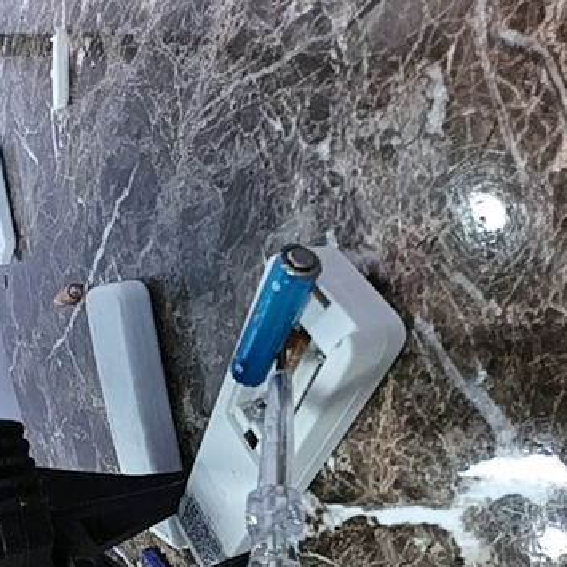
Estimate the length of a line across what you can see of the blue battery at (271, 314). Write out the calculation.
Real size ~ 1.0 cm
Endpoints: (254, 307), (294, 324)
Apparent size = sqrt((294 - 254)**2 + (324 - 307)**2) = 43 px
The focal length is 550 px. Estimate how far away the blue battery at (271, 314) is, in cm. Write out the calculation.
Depth = focal length * real size / apparent size = 550 * 1.0 / 43 = 12.8 cm
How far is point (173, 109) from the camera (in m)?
0.193
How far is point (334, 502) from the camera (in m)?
0.168
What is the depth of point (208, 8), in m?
0.162
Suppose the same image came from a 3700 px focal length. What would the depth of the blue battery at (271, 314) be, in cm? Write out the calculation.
Depth = focal length * real size / apparent size = 3700 * 1.0 / 43 = 86.0 cm
